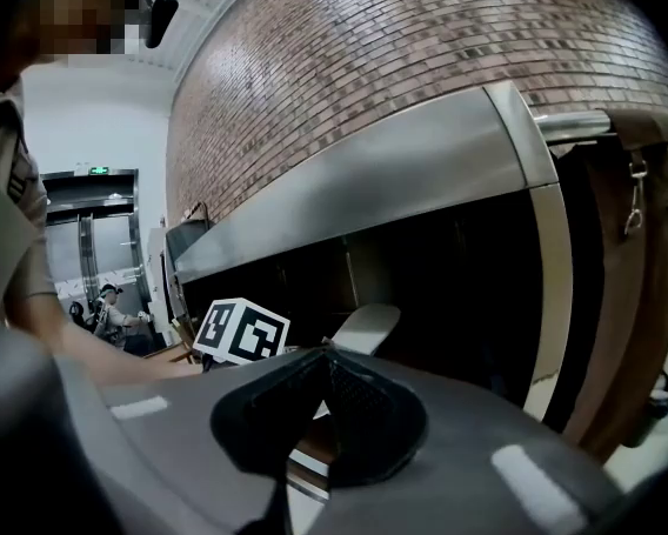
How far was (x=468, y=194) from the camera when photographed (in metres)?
0.095

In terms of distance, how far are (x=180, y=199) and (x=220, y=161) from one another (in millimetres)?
1325

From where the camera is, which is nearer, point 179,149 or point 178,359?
point 178,359

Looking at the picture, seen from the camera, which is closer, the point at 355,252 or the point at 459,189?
the point at 459,189

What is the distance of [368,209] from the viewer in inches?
5.17

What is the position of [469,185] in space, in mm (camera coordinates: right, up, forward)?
(88, 52, 93)

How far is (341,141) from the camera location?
0.427ft

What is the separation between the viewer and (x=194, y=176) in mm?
1455

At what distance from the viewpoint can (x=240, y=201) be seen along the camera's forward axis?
1052 mm

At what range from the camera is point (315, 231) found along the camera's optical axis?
159mm

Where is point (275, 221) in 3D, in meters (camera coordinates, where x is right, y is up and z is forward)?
(-0.063, 0.049, 0.182)

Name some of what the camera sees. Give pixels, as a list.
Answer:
- slipper [367,325]

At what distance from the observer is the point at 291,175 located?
6.38 inches

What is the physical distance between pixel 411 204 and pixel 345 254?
52.1cm

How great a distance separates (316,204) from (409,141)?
0.091 metres

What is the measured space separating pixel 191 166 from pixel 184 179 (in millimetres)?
314

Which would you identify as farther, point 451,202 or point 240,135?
point 240,135

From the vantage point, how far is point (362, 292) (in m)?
0.625
